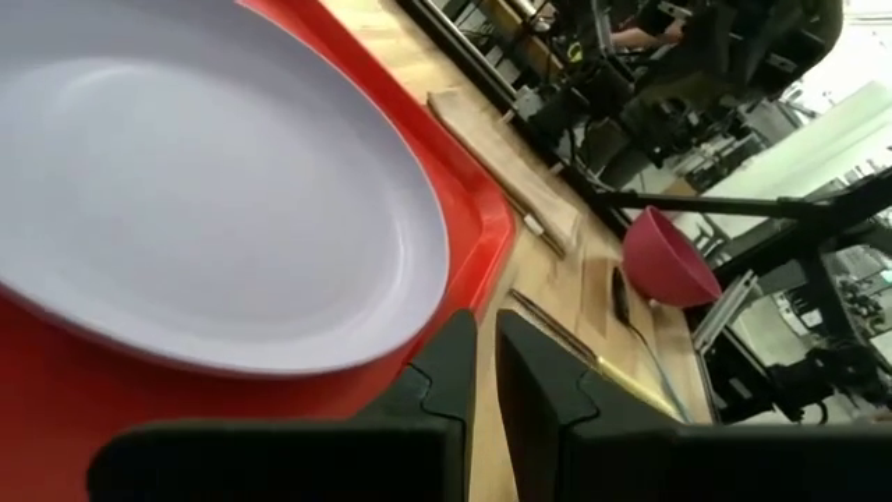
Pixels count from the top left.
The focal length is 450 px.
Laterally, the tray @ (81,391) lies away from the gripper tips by 13.3 cm to the left.
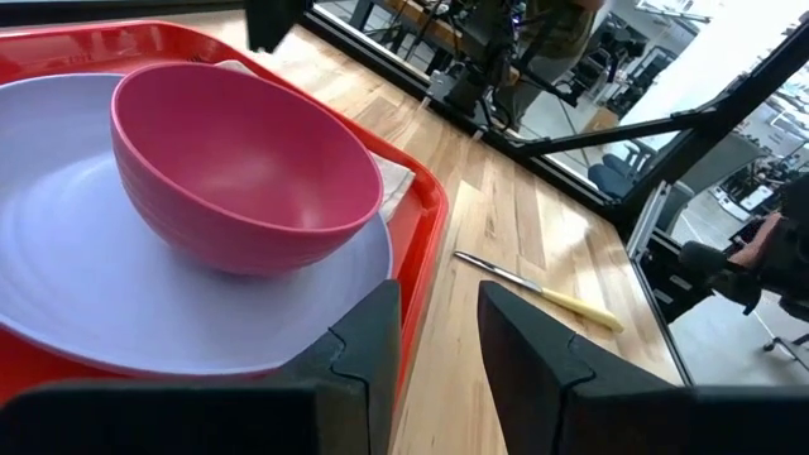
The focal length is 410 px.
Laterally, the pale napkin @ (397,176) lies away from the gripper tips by 2.2 cm to the left.
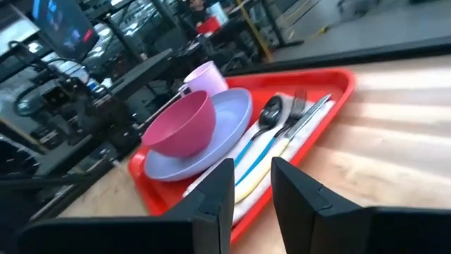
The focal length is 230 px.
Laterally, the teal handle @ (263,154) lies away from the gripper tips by 3.8 cm to the right.
